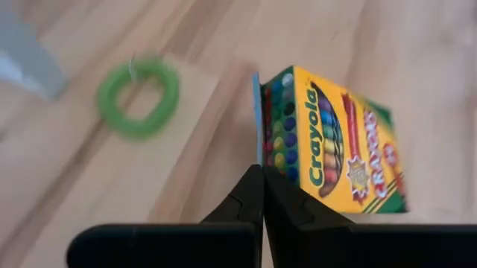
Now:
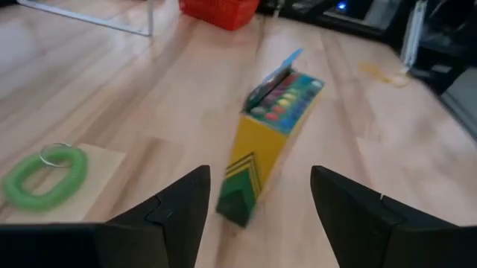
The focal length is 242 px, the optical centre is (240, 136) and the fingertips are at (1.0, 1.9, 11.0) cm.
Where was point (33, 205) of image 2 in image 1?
[131, 131]
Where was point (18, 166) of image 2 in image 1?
[107, 79]
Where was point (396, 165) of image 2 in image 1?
out of view
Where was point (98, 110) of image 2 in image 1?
[183, 4]
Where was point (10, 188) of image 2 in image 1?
[104, 106]
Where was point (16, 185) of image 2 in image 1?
[109, 103]
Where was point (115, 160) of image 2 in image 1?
[208, 86]
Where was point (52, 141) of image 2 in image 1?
[136, 46]
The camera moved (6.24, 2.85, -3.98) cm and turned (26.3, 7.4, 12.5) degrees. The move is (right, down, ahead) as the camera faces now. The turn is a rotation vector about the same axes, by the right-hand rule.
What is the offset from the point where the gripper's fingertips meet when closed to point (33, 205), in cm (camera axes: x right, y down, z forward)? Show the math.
Match in image 1: (131, 131)
Lens distortion: small
Without the rotation = (131, 131) rotated by (-26.3, -7.4, -12.5) degrees = (88, 288)
Parallax in y = 288 - 205 = 83 px
Pixels from centre = 288 - 136 = 152 px
Depth = (focal length * move down - pixels from centre * move ahead) / parallax = (242 * 2.85 - 152 * (-3.98)) / 83 = (689.7 - (-604.96)) / 83 = 1294.66 / 83 = 15.6 cm
Right of the camera: about -13.5 cm
Down from the camera: about 4.5 cm
Offset = (right, down, depth) - fingertips = (-13.5, 4.5, 15.6) - (1.0, 1.9, 11.0) = (-14.5, 2.6, 4.6) cm
Would closing now pinch that exact spot? no
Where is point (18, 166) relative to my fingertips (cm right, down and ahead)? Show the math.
Match in image 1: (107, 79)
Lens distortion: small
Without the rotation = (107, 79) rotated by (-26.3, -7.4, -12.5) degrees = (61, 229)
Parallax in y = 229 - 166 = 63 px
Pixels from centre = 229 - 136 = 93 px
Depth = (focal length * move down - pixels from centre * move ahead) / parallax = (242 * 2.85 - 93 * (-3.98)) / 63 = (689.7 - (-370.14)) / 63 = 1059.84 / 63 = 16.8 cm
Right of the camera: about -15.6 cm
Down from the camera: about 2.1 cm
Offset = (right, down, depth) - fingertips = (-15.6, 2.1, 16.8) - (1.0, 1.9, 11.0) = (-16.6, 0.2, 5.8) cm
Would closing now pinch that exact spot? no
